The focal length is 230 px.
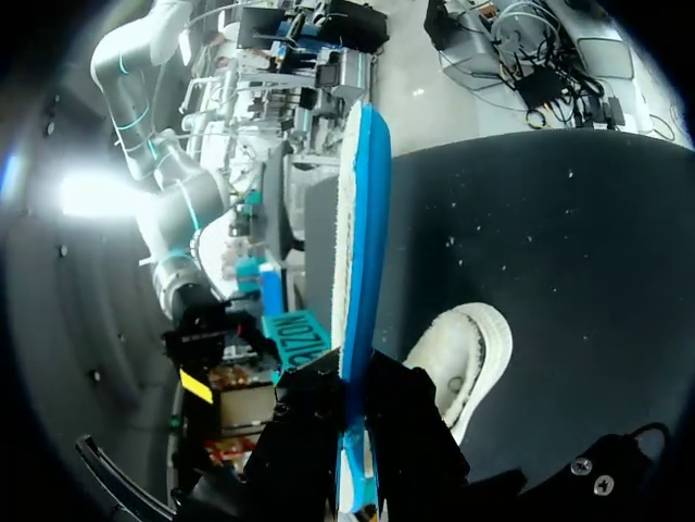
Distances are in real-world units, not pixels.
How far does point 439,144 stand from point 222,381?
14.795 feet

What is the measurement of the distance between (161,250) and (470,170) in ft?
1.480

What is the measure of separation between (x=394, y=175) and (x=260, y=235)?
2.012 metres

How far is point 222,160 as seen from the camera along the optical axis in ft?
5.380

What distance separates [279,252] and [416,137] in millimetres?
1062

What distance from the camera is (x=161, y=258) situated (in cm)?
28.1

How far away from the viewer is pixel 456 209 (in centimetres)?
21.1

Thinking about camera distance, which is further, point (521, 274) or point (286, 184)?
point (286, 184)

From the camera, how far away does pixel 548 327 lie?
0.131m

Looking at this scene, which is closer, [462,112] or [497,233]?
[497,233]

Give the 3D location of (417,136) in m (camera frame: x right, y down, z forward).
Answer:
(0.356, -0.793, 1.172)

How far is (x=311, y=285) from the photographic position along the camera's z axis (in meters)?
0.683

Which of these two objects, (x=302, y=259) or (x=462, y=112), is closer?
(x=462, y=112)

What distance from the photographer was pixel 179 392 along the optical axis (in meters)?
2.767

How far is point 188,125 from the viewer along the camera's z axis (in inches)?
33.39

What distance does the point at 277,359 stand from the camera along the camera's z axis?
0.241m

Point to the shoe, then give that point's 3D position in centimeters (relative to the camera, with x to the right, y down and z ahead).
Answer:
(469, 346), at (8.6, 5.9, 15.5)

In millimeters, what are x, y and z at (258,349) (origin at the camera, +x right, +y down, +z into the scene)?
(-125, 102, 260)

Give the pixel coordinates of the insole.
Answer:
(358, 250)
